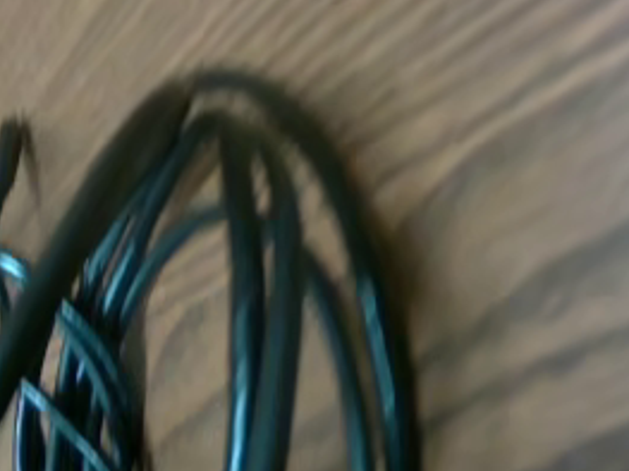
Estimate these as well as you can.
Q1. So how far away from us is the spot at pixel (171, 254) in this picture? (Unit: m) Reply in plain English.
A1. Somewhere near 0.18 meters.

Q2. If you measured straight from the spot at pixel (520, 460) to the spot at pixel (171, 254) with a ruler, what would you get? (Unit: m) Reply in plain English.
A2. Estimated: 0.10 meters.

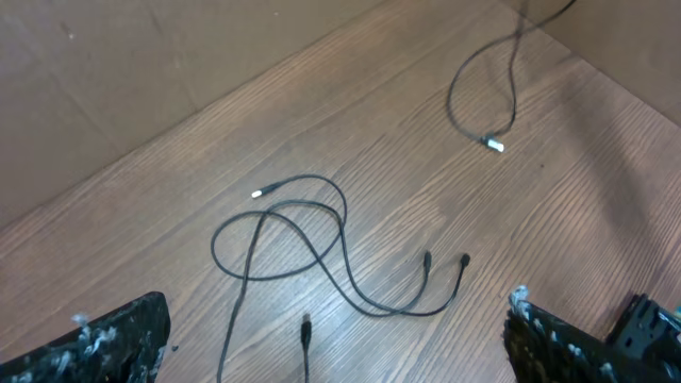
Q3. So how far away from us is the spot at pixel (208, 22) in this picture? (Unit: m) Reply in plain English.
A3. Somewhere near 0.52 meters.

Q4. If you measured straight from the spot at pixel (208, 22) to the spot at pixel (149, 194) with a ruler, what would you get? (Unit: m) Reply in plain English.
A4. Estimated: 0.29 meters.

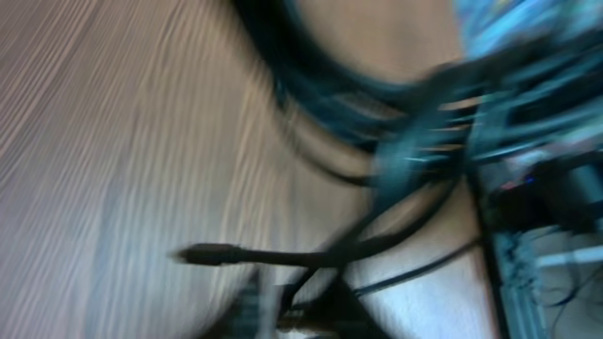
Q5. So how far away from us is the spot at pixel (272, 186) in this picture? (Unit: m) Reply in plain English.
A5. Somewhere near 0.37 meters.

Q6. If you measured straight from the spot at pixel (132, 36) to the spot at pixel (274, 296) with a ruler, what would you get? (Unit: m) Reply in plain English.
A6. Estimated: 0.37 meters.

